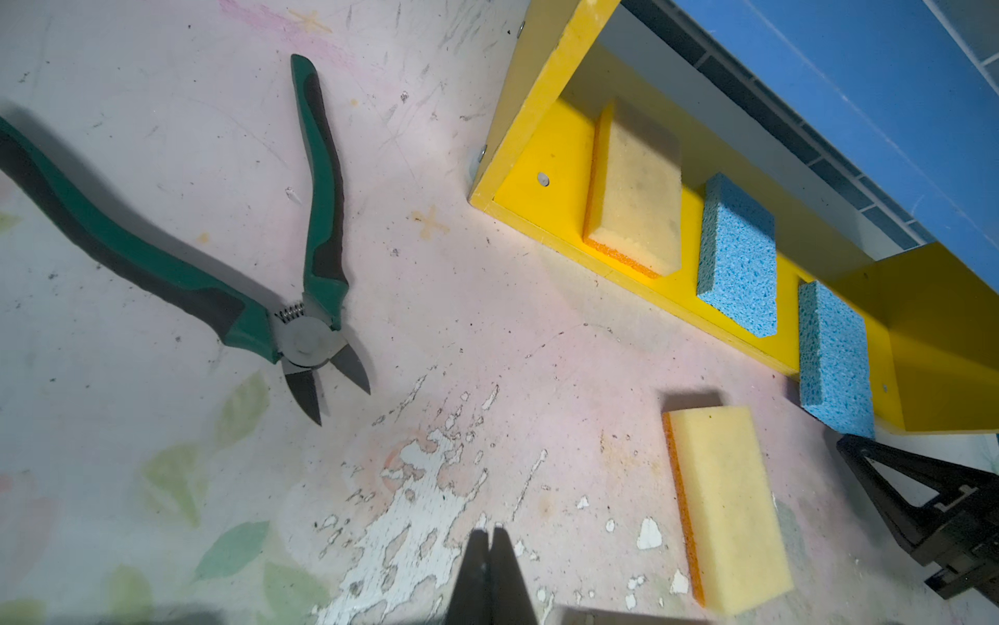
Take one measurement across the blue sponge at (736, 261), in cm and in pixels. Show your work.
Physical size: about 12.3 cm
Endpoints: (735, 184), (737, 323)
Size in the image = sqrt((737 - 735)^2 + (323 - 184)^2) = 139 px
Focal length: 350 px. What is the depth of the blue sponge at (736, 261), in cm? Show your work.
Distance = focal length * physical size / size in the image = 350 * 12.3 / 139 = 31.0 cm
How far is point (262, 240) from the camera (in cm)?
17.5
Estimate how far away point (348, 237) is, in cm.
19.2
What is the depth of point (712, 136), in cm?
34.0
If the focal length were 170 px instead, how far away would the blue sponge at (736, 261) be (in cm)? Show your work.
Distance = focal length * physical size / size in the image = 170 * 12.3 / 139 = 15.0 cm
